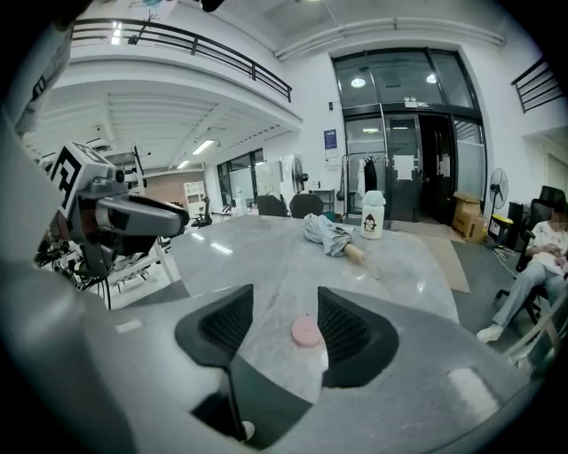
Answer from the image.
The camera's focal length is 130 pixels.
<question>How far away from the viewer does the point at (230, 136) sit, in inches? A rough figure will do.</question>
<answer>about 138 in</answer>
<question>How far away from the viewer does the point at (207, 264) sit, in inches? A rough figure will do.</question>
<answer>about 16 in</answer>
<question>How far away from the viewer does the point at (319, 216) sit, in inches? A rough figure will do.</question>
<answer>about 20 in</answer>
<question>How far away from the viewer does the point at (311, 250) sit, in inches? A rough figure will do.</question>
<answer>about 18 in</answer>
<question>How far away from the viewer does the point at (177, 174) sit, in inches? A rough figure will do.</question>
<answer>about 175 in</answer>
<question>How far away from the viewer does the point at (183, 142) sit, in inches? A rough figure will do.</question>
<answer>about 115 in</answer>
